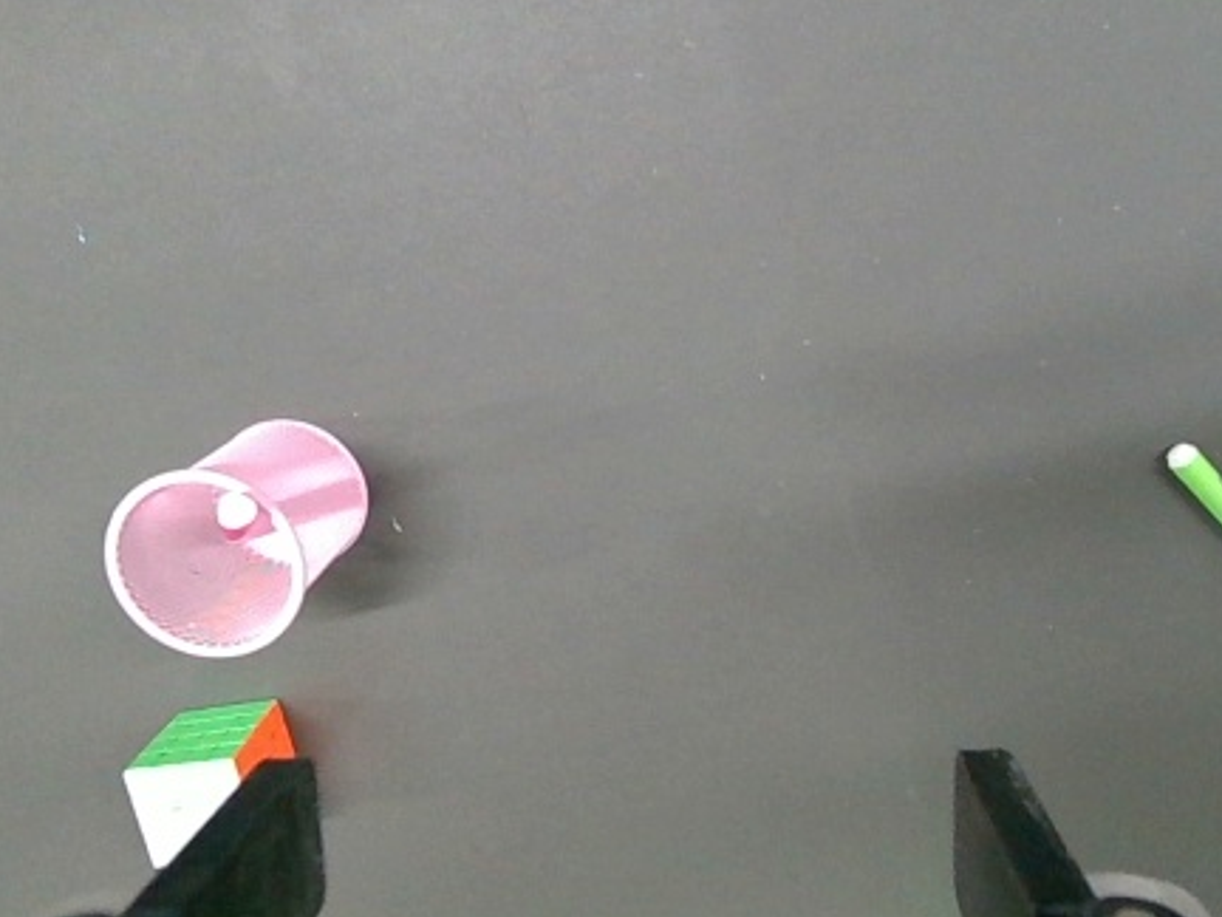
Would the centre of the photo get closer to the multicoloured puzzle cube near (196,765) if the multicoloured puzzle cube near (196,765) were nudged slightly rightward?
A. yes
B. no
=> A.
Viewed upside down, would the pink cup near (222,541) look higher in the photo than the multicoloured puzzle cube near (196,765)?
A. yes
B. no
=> B.
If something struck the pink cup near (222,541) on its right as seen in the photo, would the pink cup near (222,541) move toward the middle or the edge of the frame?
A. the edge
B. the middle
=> A.
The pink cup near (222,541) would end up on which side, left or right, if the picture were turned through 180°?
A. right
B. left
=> A.
